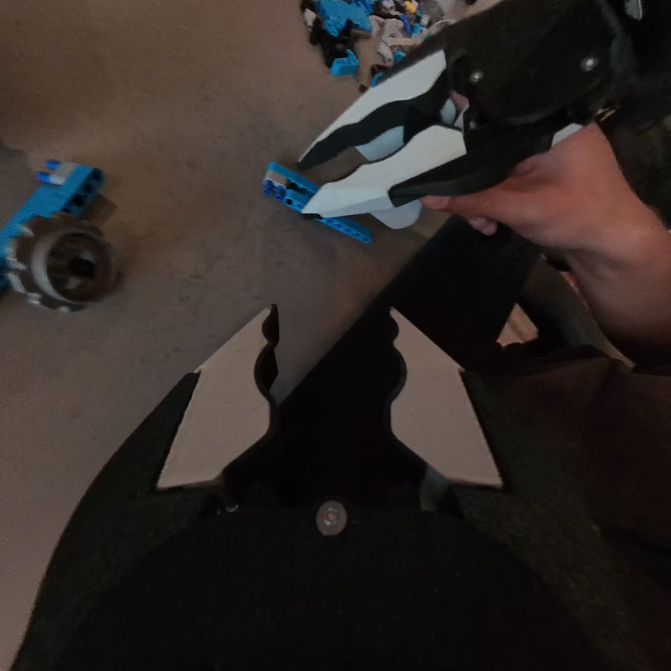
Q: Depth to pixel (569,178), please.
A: Approximately 16.4cm
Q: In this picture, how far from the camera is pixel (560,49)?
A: Approximately 12.1cm
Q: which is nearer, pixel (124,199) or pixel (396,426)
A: Pixel (396,426)
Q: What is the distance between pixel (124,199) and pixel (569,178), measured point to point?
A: Approximately 25.0cm
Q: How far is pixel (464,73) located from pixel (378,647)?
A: Approximately 21.4cm
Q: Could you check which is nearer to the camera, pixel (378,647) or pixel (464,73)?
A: Pixel (378,647)
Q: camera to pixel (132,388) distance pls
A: Approximately 13.3cm
